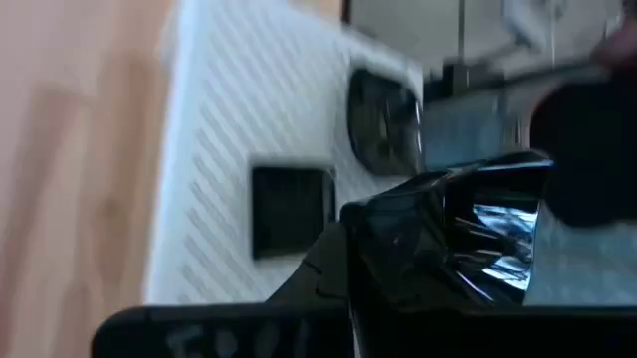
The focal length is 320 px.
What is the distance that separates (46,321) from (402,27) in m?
2.002

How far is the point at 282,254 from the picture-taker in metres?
0.217

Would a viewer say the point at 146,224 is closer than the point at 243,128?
No

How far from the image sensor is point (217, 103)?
0.204 m

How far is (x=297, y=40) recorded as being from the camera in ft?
0.795

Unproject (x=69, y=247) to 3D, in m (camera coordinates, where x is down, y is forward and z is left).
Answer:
(0.056, 0.275, 0.218)

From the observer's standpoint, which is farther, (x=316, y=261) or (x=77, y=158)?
(x=77, y=158)

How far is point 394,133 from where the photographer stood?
0.258 m

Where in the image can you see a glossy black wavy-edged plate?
(468,239)

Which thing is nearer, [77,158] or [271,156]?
[271,156]

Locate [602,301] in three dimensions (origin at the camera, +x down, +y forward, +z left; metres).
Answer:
(0.524, 1.393, -1.229)

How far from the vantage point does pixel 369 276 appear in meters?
0.076

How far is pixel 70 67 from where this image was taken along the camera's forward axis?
0.929ft

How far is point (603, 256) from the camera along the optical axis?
140.3 cm

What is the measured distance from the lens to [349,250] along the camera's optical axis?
0.086 metres

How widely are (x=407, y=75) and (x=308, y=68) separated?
12.0 centimetres

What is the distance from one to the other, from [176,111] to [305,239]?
11.6 cm

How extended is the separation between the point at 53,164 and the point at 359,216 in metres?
0.295
